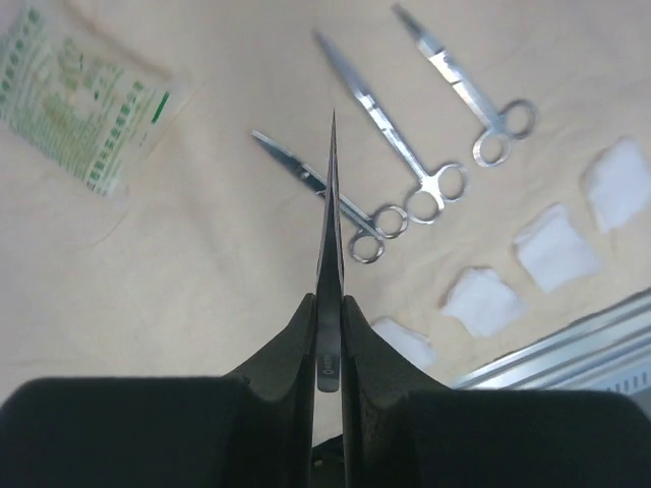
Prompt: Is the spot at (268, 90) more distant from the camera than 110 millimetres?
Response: yes

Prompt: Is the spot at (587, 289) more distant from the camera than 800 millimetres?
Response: no

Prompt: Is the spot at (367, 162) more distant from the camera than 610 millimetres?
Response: no

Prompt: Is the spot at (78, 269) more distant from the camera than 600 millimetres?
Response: no

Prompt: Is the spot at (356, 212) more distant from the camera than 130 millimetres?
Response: yes

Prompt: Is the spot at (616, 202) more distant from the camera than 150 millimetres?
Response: yes

